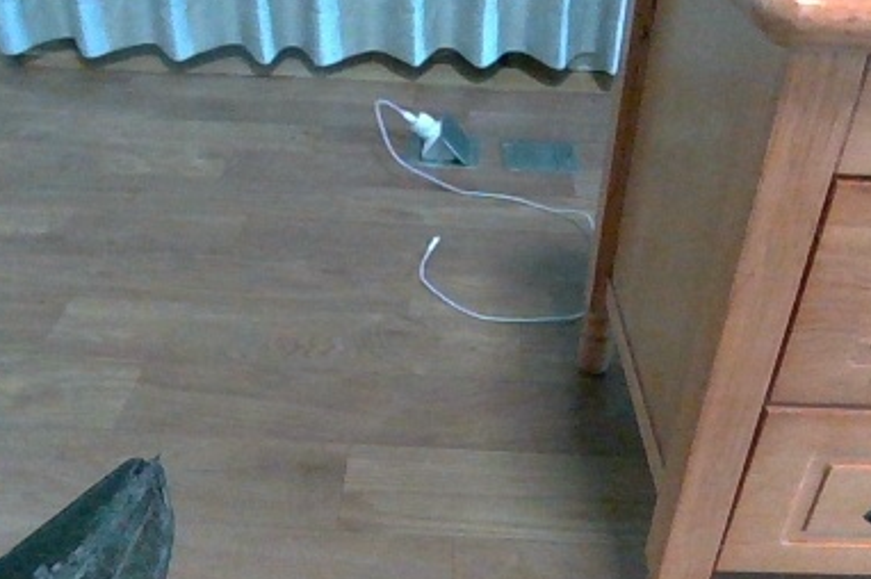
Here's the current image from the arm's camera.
Prompt: Which way should the end effector shift to line up with the nightstand at (739, 210), left or right?
Response: The nightstand at (739, 210) is positioned to the gripper's right.

Prompt: fingertips to the nightstand at (739, 210), forward component along the tool axis only?
Response: In the gripper's forward direction, the gap from the tips to the nightstand at (739, 210) measures 14.2 inches.

